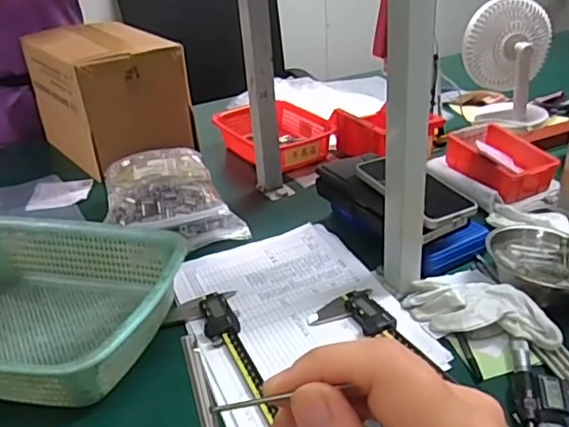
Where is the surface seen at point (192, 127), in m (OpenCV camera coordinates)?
(-0.150, -0.142, 0.960)

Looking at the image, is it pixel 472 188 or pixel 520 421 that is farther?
pixel 472 188

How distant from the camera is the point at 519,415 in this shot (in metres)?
0.456

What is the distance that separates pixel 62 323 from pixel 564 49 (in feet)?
3.073

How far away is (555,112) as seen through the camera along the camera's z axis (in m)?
1.016

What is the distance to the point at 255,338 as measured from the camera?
57.7 centimetres

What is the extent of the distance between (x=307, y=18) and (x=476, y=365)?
61.33 inches

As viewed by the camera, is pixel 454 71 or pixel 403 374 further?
pixel 454 71

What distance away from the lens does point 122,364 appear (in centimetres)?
53.6

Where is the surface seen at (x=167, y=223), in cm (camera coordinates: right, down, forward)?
(-14.2, 1.3, 70.8)

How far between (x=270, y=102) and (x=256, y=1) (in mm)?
131

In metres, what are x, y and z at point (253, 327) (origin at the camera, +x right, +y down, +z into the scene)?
(-0.032, 0.119, 0.593)

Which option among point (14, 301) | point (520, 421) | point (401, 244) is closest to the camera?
point (520, 421)

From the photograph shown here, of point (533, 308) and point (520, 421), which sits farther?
point (533, 308)

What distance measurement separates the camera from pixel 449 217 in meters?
0.607

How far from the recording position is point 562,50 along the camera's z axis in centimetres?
101.4

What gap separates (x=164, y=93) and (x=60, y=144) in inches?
9.08

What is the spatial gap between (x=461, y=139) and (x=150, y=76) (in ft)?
1.566

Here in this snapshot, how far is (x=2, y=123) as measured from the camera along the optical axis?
1.068 m

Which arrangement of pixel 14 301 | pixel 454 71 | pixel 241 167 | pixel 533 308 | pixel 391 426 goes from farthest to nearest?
pixel 454 71, pixel 241 167, pixel 14 301, pixel 533 308, pixel 391 426

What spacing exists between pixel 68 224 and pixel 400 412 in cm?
57.8

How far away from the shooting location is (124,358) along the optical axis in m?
0.538

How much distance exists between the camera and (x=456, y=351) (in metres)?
0.533
